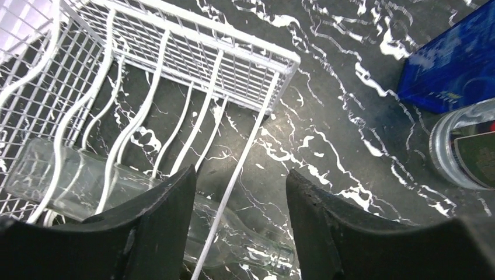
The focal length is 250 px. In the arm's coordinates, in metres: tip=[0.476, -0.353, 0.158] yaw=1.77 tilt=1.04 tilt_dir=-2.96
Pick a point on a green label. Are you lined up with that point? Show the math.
Green label: at (475, 146)
Where the gripper would land if lowered straight down: (235, 177)
Gap right in the image ≈ 0.222 m
Gap up in the image ≈ 0.029 m
Image right, in the arm's axes = (cos(yaw), sin(yaw)) = (cos(1.77), sin(1.77)) = (-0.198, 0.980)
Image up, in the arm's axes = (-sin(yaw), cos(yaw)) = (-0.980, -0.198)
Move = gap right × image right + gap up × image up = 0.222 × (-0.198, 0.980) + 0.029 × (-0.980, -0.198) = (-0.072, 0.212) m
Goal = tip + move = (0.476, -0.353) + (-0.072, 0.212) = (0.404, -0.141) m
Length of the move = √((-0.072)² + 0.212²) = 0.224 m
Lined up (within 0.02 m)? 0.224 ≥ 0.02, so no
